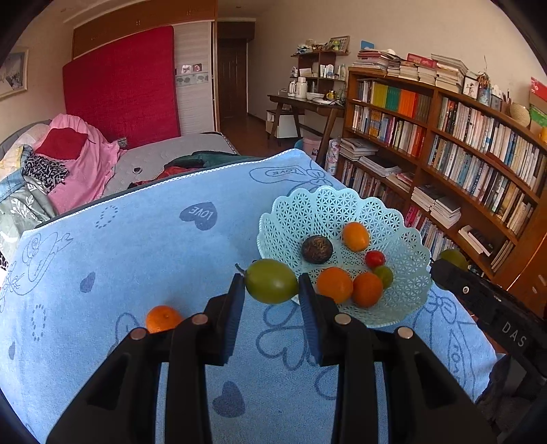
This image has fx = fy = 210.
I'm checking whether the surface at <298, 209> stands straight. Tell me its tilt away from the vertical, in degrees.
36 deg.
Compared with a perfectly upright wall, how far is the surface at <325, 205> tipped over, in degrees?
37 deg.
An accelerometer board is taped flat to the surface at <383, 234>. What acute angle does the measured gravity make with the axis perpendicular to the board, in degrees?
43 deg.
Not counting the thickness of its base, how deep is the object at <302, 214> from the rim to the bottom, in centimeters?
5 centimeters.
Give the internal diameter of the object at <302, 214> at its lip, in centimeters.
21 centimeters.
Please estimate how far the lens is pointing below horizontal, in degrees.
41 deg.
